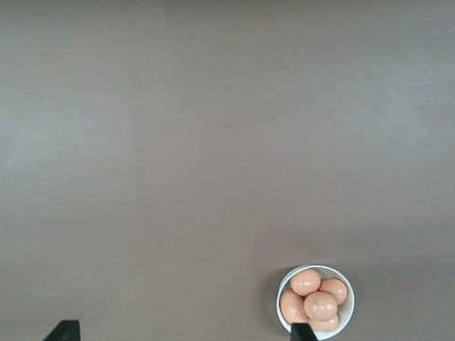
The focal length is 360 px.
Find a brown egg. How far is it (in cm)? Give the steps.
Pixel: (334, 286)
Endpoints: (322, 280), (345, 297)
Apparent size = √((345 − 322)² + (297 − 280)²) = 29 px
True size ≈ 4.1 cm
Depth = focal length × true size ÷ apparent size = 360 × 4.1 ÷ 29 = 50.9 cm
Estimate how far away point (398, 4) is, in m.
0.54
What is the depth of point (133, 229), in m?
0.57
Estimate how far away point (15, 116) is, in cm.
55.1
